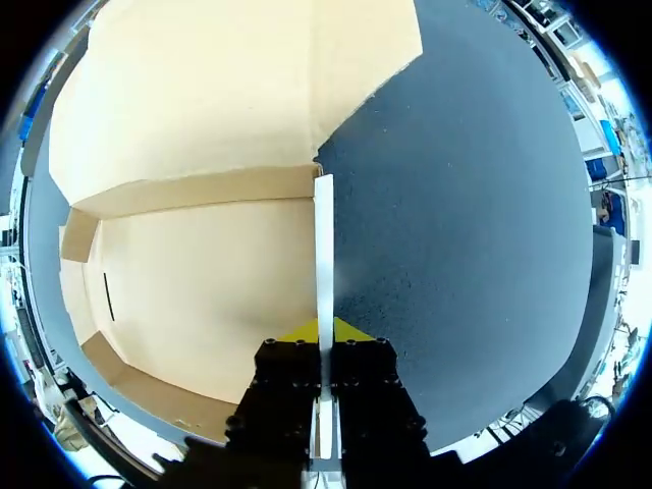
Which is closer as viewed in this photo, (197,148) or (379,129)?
(197,148)

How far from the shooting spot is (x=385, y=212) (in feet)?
0.39

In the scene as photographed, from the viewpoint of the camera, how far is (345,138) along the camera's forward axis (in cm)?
11.6

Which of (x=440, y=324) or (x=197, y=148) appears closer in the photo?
(x=197, y=148)

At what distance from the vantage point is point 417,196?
0.12 metres

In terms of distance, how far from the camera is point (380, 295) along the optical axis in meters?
0.12

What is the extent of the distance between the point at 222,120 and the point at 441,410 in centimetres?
26.8

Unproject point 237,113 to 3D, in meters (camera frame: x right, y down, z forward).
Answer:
(-0.049, -0.071, 0.093)

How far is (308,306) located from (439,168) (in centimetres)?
11.6

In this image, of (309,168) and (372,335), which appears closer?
(309,168)

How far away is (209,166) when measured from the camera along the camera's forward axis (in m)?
0.09

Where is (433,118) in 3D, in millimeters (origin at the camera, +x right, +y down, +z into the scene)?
(74, -89, 118)

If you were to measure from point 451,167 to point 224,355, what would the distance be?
0.19 metres

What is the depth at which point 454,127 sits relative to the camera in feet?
0.39

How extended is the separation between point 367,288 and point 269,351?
67mm

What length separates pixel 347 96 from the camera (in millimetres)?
98

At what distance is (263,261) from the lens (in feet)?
0.33

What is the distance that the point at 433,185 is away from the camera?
120 mm

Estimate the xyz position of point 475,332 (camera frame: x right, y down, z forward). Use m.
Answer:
(0.112, 0.067, 0.125)

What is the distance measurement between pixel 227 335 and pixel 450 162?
17.7cm

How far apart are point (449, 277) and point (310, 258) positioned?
3.58 inches
